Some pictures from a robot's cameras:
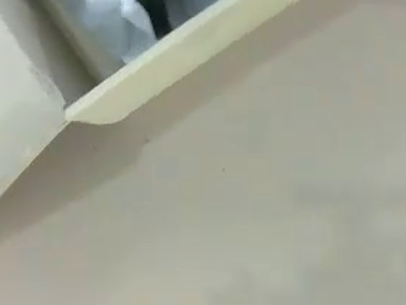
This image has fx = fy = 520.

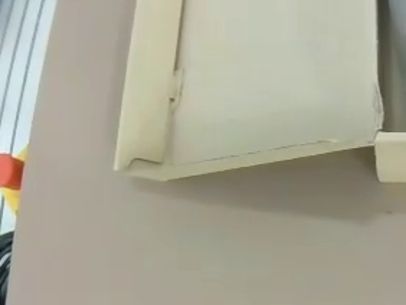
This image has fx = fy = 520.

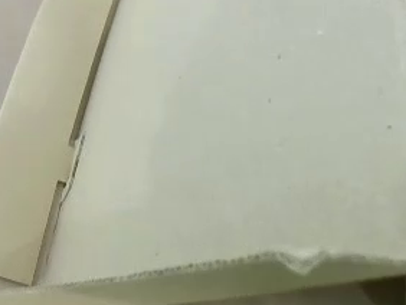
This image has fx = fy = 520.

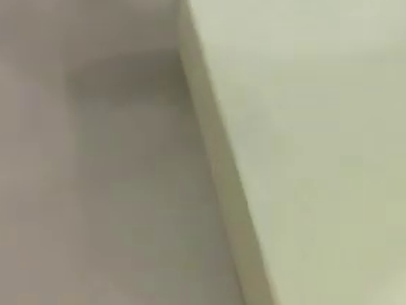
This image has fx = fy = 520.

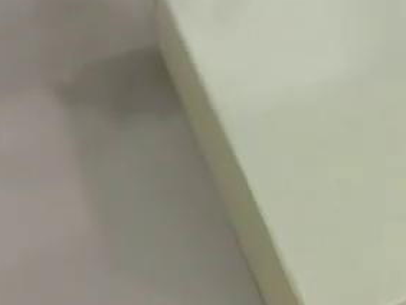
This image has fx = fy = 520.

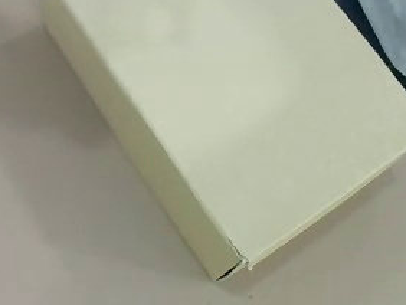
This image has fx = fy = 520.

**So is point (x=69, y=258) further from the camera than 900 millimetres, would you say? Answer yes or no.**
no

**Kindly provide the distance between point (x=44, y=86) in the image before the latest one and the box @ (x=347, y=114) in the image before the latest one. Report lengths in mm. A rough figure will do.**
Around 312 millimetres.

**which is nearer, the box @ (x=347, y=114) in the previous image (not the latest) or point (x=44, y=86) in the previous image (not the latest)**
The box @ (x=347, y=114) in the previous image (not the latest) is closest.

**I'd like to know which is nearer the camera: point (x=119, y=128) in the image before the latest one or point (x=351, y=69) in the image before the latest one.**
Pretty sure it's point (x=351, y=69) in the image before the latest one.

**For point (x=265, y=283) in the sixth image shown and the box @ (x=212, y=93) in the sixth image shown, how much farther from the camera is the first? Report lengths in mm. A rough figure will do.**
73 millimetres.

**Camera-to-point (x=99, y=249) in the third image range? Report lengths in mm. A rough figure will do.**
207 millimetres from the camera.

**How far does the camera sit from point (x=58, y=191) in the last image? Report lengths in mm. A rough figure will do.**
488 millimetres or so.

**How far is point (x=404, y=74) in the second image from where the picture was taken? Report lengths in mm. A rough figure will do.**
342 millimetres, roughly.

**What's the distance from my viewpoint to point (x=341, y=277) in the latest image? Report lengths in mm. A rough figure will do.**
498 millimetres, roughly.

